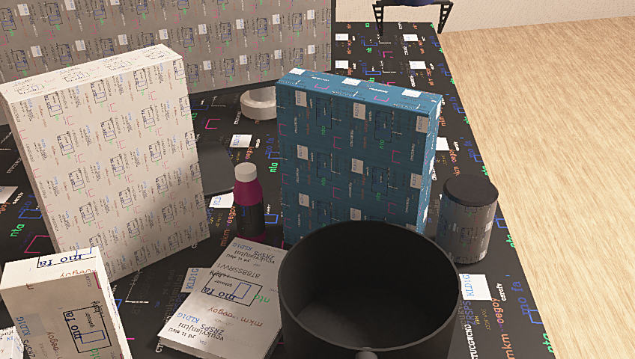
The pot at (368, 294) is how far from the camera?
Approx. 75 cm.
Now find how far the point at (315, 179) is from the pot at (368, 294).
Approx. 17 cm.
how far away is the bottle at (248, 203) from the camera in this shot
Approx. 79 cm.
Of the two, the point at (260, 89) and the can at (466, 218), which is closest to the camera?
The can at (466, 218).
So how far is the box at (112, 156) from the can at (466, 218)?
Approx. 46 cm.
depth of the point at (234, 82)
Approx. 93 cm.
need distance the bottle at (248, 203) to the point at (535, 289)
Approx. 117 cm.
